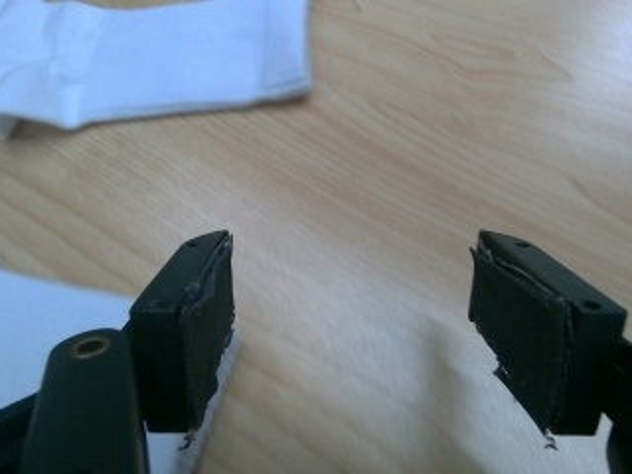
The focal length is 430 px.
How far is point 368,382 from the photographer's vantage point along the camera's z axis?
0.129 meters

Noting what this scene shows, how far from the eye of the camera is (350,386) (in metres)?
0.129

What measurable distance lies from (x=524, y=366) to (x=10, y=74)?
22.3cm

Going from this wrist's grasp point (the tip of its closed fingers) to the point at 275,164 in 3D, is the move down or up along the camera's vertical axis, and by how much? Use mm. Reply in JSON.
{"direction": "up", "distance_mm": 34}

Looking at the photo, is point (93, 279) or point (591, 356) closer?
point (591, 356)

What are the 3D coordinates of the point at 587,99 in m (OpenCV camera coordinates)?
(0.107, -0.054, 0.168)

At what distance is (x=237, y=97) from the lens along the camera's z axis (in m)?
0.181

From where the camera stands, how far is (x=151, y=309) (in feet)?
0.220

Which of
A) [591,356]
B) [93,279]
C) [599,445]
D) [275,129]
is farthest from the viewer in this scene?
[275,129]

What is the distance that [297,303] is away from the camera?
5.57 inches

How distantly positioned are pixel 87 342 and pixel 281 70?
14.8cm

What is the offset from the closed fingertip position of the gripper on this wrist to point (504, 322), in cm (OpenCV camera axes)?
(3.0, 1.1, -2.4)

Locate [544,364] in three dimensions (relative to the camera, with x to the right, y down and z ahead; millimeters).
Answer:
(40, 22, 75)

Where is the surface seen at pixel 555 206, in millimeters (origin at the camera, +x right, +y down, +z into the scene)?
(84, -11, 149)

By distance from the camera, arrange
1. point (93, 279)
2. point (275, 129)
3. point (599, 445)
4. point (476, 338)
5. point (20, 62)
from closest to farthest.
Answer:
1. point (599, 445)
2. point (476, 338)
3. point (93, 279)
4. point (275, 129)
5. point (20, 62)

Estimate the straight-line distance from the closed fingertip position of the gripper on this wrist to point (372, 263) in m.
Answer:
0.035

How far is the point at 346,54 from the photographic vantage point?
0.191 m

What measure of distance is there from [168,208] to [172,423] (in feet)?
0.348

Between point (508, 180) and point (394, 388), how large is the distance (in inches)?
3.35

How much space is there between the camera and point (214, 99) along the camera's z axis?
0.181m

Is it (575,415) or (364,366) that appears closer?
(575,415)

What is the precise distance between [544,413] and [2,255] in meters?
0.181

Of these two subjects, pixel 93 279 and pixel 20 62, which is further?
pixel 20 62

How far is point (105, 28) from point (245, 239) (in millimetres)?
136

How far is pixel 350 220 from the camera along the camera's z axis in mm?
153

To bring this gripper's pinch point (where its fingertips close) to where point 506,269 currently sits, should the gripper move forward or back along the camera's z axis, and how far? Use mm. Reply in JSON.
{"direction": "back", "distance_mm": 26}

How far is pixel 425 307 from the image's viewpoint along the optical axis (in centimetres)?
13.7
